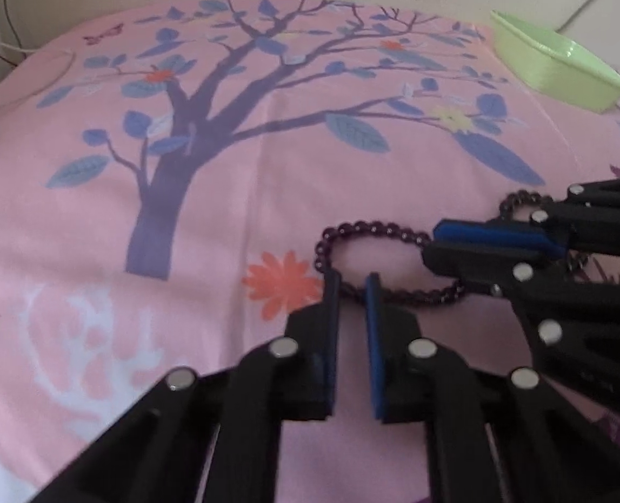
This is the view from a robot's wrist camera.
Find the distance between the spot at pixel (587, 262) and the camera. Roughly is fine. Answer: approximately 14 cm
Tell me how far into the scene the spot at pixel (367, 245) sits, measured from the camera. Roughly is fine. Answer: approximately 15 cm
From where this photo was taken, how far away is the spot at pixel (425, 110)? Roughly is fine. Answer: approximately 21 cm
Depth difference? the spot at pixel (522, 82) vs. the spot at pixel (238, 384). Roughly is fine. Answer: approximately 20 cm
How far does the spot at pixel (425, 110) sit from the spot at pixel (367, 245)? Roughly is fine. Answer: approximately 13 cm
